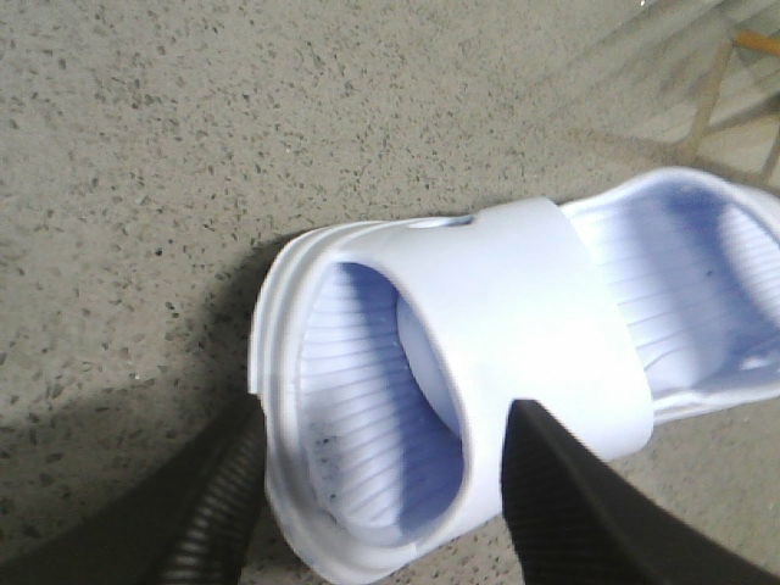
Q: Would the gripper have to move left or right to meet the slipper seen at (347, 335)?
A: left
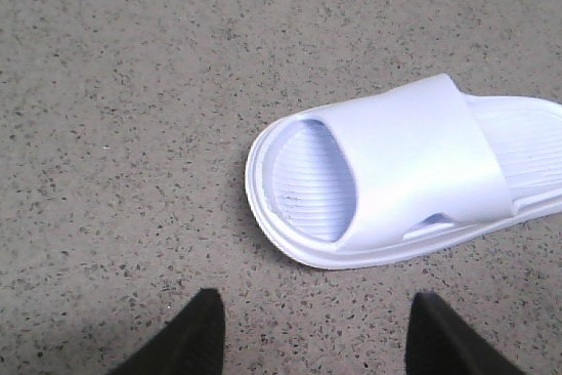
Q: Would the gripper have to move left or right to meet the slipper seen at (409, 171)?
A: right
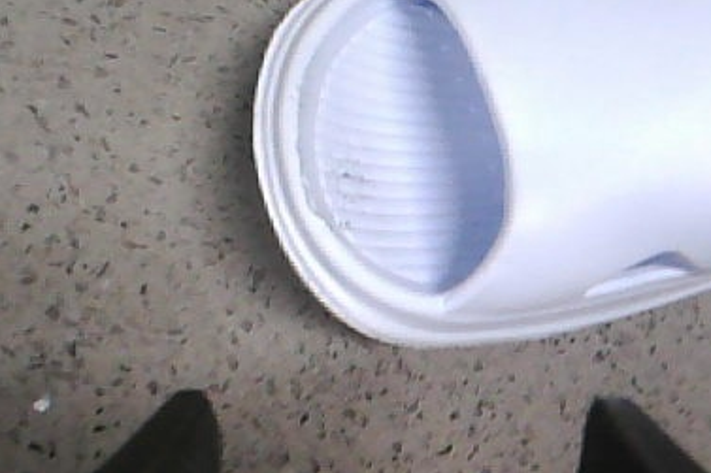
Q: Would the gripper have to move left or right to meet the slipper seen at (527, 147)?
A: right
